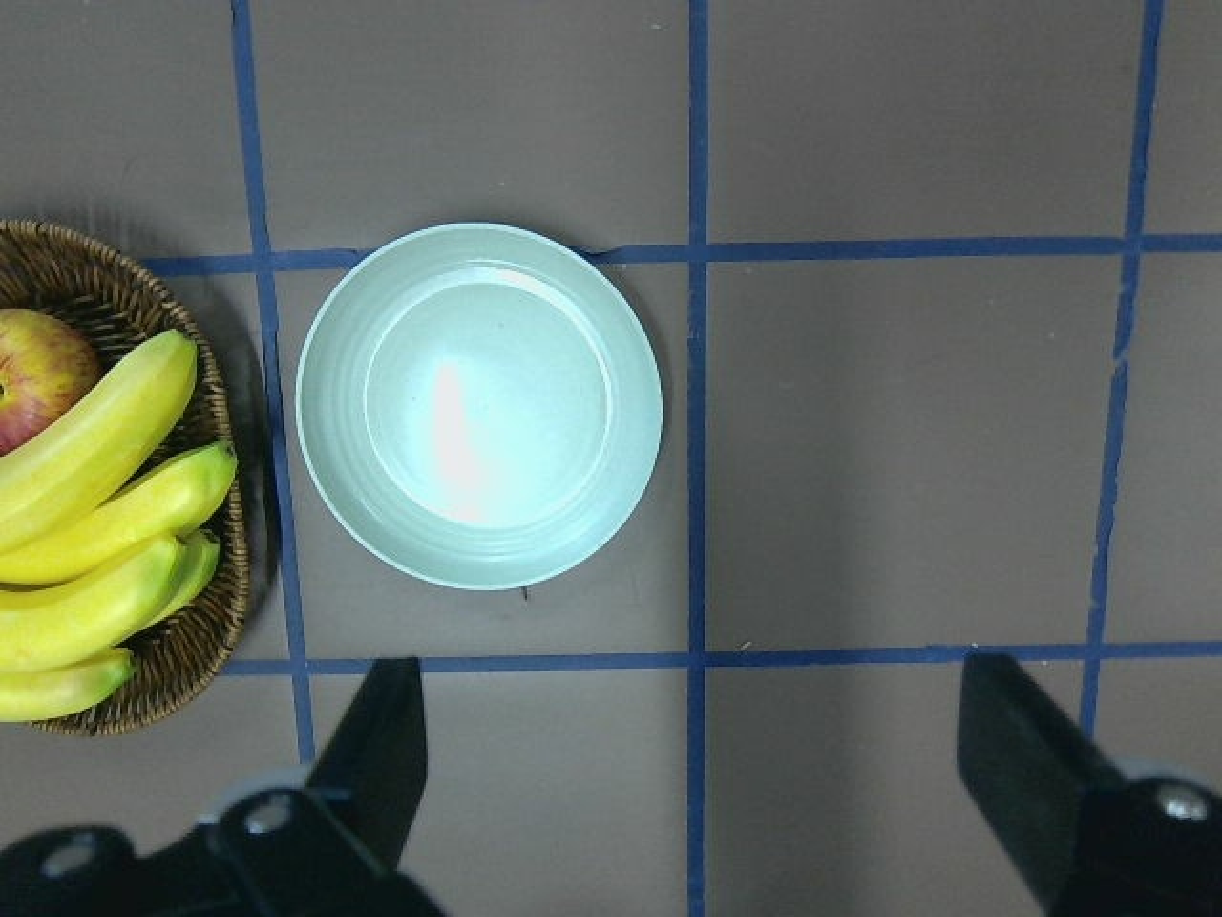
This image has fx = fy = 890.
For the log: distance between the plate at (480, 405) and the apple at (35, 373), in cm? 21.5
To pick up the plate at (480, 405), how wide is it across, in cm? 19.7
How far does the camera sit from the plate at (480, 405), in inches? 19.5
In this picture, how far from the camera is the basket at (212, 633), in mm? 495
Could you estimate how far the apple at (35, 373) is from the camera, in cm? 42.9
